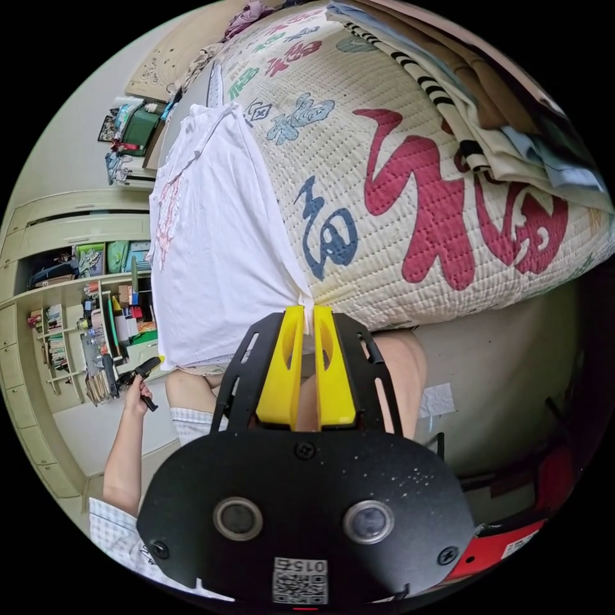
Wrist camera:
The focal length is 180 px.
**Question:** Tell me if the spot at (380, 217) is nearer to the camera than 20 cm. (Y/N)
**Answer:** Y.

**Question:** Need depth of the spot at (343, 374) from the camera.
**Answer:** Its depth is about 7.4 cm.

**Question:** Now find how far the spot at (188, 399) is from the spot at (381, 159).
**Answer:** approx 82.7 cm

**Question:** whats closer to the camera the spot at (188, 399) or the spot at (169, 189)
**Answer:** The closer one is the spot at (169, 189).

